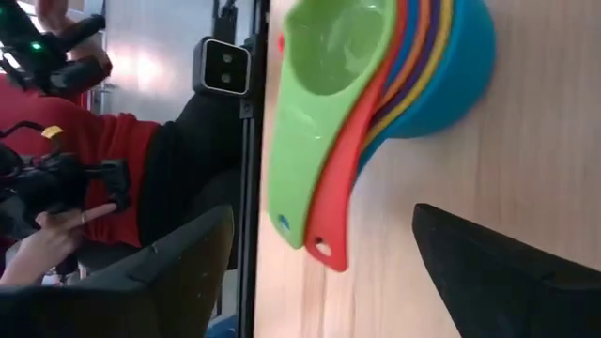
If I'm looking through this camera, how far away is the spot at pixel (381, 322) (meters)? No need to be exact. 0.17m
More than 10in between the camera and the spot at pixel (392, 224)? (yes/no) no
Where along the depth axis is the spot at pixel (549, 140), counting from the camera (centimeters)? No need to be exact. 12cm
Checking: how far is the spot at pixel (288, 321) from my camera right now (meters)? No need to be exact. 0.24m
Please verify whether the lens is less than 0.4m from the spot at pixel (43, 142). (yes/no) no
